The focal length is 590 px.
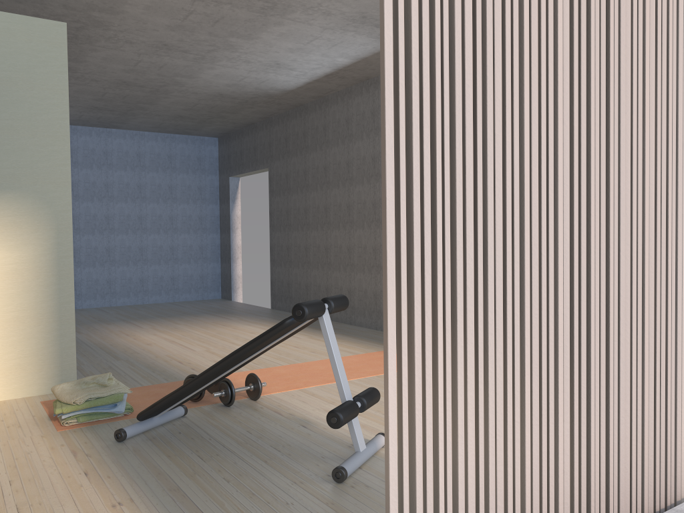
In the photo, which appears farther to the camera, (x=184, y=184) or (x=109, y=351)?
(x=184, y=184)

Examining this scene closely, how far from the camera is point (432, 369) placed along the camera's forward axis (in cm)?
123

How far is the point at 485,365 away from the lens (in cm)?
129

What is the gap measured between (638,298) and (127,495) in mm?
2032

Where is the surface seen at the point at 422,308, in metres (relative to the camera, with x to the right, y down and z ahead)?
(0.16, 0.11, 1.20)

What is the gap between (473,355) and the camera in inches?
48.8

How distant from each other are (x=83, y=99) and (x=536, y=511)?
7383 millimetres

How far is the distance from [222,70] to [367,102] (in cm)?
160

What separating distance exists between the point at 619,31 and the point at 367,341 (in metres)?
4.57

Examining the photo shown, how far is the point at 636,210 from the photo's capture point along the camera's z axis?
159 cm

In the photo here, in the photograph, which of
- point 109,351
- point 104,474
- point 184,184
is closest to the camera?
point 104,474

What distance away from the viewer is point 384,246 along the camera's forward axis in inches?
45.2

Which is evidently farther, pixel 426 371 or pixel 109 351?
pixel 109 351

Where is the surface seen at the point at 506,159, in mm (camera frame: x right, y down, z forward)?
(359, -212, 1290)

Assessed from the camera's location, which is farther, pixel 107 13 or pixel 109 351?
pixel 109 351

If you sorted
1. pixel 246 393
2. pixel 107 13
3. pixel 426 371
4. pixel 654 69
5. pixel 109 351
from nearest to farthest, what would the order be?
pixel 426 371 < pixel 654 69 < pixel 246 393 < pixel 107 13 < pixel 109 351

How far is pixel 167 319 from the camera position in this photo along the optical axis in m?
7.65

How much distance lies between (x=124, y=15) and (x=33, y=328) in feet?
8.05

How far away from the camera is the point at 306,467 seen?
8.72 ft

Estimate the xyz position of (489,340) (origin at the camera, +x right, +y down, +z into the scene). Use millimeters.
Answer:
(318, 180, 1273)

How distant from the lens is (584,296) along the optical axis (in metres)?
1.45

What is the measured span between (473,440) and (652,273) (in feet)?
2.51

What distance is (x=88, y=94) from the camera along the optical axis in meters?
7.03
